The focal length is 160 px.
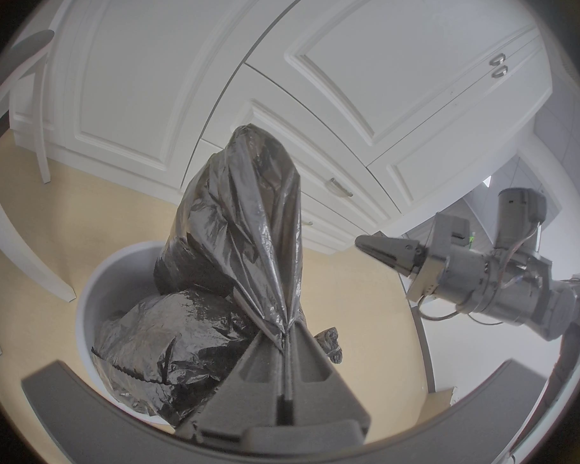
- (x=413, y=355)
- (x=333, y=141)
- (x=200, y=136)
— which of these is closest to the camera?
(x=200, y=136)

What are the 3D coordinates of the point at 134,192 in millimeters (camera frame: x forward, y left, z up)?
(376, 476, 124)

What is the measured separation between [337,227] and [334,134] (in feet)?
1.319

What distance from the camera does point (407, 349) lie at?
112.9cm

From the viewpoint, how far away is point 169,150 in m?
0.310

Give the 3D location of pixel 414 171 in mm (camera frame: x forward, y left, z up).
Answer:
(462, -422, 204)

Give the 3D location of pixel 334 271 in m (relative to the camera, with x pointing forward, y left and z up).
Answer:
(0.887, -0.250, -0.218)

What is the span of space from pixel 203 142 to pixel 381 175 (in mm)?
504

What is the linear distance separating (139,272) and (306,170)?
423 mm

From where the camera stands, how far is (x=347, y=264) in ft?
3.363

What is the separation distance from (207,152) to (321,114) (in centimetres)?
27.1

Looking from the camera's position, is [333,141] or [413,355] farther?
[413,355]

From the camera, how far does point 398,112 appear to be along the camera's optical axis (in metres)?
0.300

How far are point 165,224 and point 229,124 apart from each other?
338mm

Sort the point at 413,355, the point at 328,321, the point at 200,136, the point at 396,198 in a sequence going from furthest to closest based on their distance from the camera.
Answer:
1. the point at 413,355
2. the point at 328,321
3. the point at 396,198
4. the point at 200,136

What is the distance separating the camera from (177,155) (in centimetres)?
32.6

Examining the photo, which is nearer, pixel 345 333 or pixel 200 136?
pixel 200 136

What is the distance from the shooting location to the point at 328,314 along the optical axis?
2.262 feet

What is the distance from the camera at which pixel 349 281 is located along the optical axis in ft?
3.108

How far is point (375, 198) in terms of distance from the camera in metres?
0.553

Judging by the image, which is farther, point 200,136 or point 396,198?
point 396,198

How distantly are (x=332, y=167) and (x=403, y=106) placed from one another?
0.798ft

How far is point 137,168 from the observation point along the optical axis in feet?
1.041
